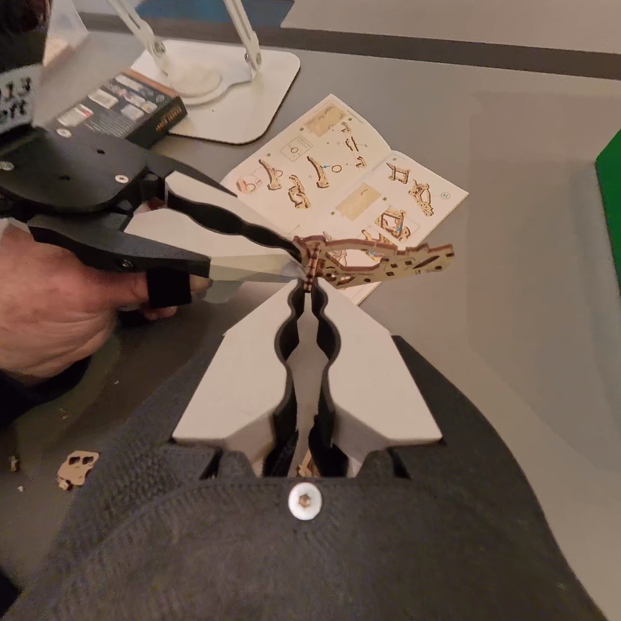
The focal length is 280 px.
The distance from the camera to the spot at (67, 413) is 208 millimeters.
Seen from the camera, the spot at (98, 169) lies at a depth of 139 millimeters.
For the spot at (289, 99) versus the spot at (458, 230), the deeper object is the spot at (289, 99).
